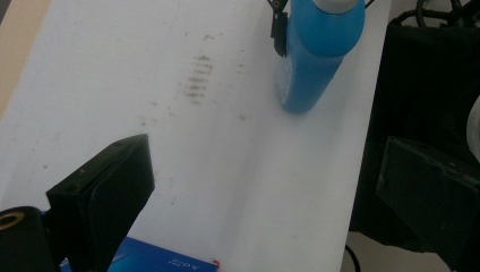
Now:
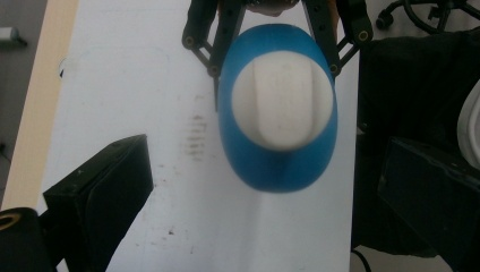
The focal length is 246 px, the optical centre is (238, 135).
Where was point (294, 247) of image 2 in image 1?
[290, 211]
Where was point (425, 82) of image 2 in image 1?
[442, 70]
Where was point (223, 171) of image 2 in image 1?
[223, 119]
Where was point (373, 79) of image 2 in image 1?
[389, 62]
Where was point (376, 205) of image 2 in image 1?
[375, 188]
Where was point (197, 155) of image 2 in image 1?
[197, 98]
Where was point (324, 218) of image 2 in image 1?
[327, 184]
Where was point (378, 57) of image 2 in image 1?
[398, 39]
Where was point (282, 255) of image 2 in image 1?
[275, 218]
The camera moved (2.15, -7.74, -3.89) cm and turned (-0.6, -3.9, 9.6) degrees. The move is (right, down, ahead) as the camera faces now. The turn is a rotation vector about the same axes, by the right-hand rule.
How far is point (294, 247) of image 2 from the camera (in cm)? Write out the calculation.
In image 1: (290, 211)
Lens distortion: small
Without the rotation = (290, 211) rotated by (0.6, 3.9, -9.6) degrees = (320, 198)
Parallax in y = 198 - 247 = -49 px
Pixels from centre = 198 - 135 = 63 px
Depth = (focal length * move down - pixels from centre * move ahead) / parallax = (246 * (-7.74) - 63 * (-3.89)) / (-49) = (-1904.04 - (-245.07)) / (-49) = -1658.97 / (-49) = 33.9 cm
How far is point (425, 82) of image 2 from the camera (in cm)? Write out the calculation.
In image 1: (442, 70)
Lens distortion: small
Without the rotation = (442, 70) rotated by (0.6, 3.9, -9.6) degrees = (458, 26)
Parallax in y = 26 - 82 = -56 px
Pixels from centre = 26 - 135 = -109 px
Depth = (focal length * move down - pixels from centre * move ahead) / parallax = (246 * (-7.74) - (-109) * (-3.89)) / (-56) = (-1904.04 - 424.01) / (-56) = -2328.05 / (-56) = 41.6 cm
